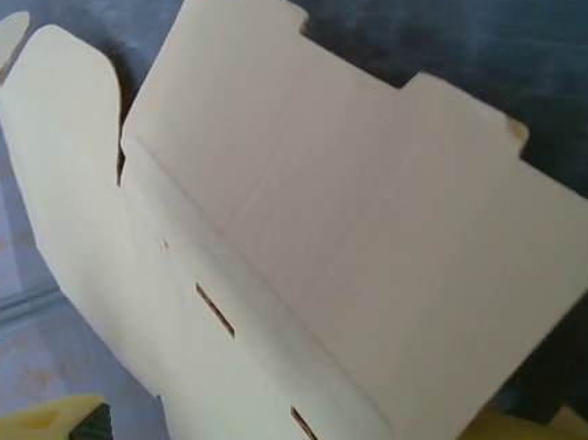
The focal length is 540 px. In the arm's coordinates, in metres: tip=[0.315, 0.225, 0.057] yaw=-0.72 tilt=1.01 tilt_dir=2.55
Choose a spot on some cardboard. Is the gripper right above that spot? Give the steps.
Cardboard: pixel (326, 258)
Spot straight below the gripper: (417, 329)
Error right in the image: about -0.002 m
Error up in the image: about 0.028 m
Image right, in the arm's axes = (cos(yaw), sin(yaw)) = (cos(-0.72), sin(-0.72)) = (0.752, -0.659)
Image up, in the arm's axes = (-sin(yaw), cos(yaw)) = (0.659, 0.752)
Move = error right * image right + error up * image up = -0.002 * (0.752, -0.659) + 0.028 * (0.659, 0.752) = (0.017, 0.022) m
New position = tip + move = (0.315, 0.225) + (0.017, 0.022) = (0.332, 0.247) m
Distance to move = sqrt(0.017^2 + 0.022^2) = 0.028 m
Lined up (within 0.02 m)? 0.028 >= 0.02, so no
